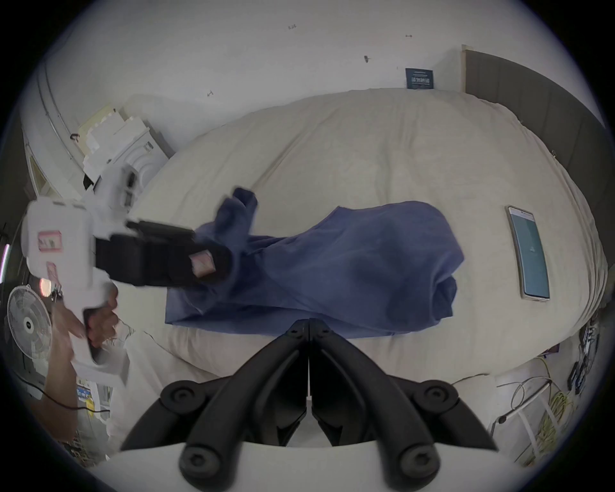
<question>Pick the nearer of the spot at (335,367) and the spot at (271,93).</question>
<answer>spot at (335,367)</answer>
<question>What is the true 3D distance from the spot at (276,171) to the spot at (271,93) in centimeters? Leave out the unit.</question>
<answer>90.3</answer>
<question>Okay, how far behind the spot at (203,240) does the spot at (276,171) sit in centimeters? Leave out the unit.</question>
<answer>22.5</answer>
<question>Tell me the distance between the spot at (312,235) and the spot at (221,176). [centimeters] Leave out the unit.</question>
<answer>36.7</answer>
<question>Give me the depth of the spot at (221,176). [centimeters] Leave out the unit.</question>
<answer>44.4</answer>
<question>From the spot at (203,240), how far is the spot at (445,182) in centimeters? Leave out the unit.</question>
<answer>35.6</answer>
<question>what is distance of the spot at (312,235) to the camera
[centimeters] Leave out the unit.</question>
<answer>23.9</answer>
